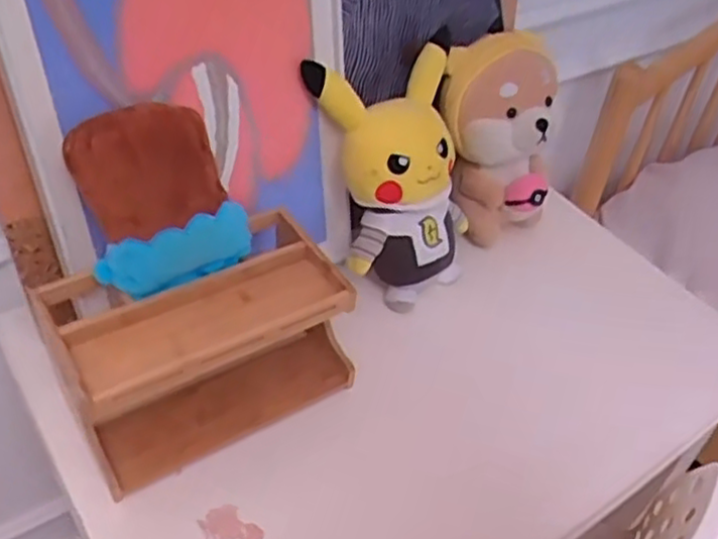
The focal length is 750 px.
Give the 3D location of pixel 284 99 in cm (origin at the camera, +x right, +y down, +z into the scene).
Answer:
(-9.5, -21.8, 96.7)

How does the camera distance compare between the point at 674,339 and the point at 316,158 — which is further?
the point at 674,339

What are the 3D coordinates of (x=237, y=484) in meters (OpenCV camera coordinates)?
(-0.141, 0.250, 0.873)

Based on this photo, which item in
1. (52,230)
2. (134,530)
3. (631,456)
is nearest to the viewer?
(134,530)

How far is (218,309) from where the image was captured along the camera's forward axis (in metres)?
0.860

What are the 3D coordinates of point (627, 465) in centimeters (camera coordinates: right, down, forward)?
(39.8, 29.0, 111.4)

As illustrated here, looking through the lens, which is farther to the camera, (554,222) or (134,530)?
(554,222)

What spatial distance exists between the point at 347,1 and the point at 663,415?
759 mm

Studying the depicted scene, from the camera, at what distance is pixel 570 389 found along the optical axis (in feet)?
3.810

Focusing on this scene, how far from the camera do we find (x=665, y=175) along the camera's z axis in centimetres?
154.6

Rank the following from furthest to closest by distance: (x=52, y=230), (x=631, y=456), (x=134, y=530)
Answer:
(x=631, y=456), (x=52, y=230), (x=134, y=530)

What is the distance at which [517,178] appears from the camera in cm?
110.4

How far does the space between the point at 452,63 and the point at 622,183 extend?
3.203 ft

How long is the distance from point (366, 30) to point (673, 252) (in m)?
0.966

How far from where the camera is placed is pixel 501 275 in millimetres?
1154

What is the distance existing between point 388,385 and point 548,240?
0.345 metres

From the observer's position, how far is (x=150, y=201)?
0.808m

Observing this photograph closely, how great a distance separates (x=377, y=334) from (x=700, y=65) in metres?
1.089

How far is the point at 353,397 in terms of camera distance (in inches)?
38.68

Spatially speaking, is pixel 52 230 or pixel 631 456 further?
pixel 631 456

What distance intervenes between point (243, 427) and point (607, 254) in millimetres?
611

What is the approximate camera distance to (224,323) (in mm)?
867

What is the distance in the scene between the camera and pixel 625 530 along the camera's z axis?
1103 mm
